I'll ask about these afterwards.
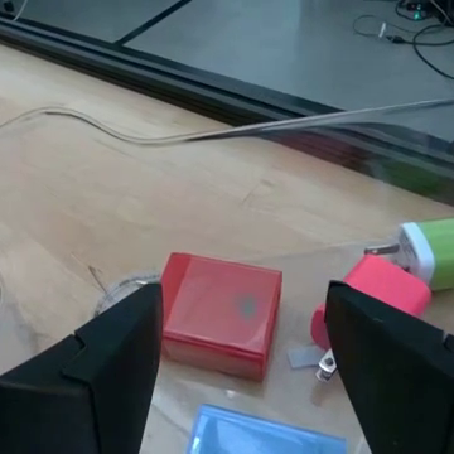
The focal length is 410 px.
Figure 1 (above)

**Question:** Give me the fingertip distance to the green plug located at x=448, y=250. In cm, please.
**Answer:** The green plug located at x=448, y=250 is 11.8 centimeters away.

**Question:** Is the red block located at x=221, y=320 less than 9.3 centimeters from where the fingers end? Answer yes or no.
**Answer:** Yes.

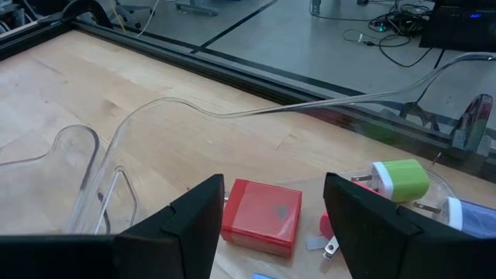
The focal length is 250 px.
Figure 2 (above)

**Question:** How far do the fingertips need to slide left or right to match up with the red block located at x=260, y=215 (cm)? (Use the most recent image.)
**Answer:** Probably 0.2 centimeters left.

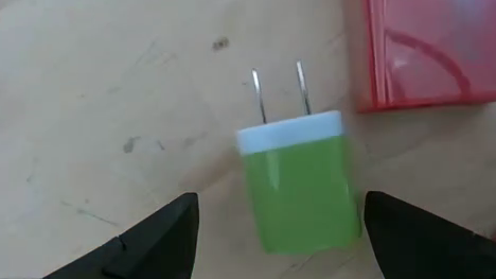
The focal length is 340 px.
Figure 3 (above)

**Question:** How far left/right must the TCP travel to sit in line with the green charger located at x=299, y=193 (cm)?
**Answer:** 0.4 centimeters right, roughly.

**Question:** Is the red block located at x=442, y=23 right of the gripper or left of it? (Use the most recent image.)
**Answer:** Easy: right.

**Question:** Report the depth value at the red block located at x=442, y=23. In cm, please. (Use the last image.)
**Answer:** Estimated at 8.9 centimeters.

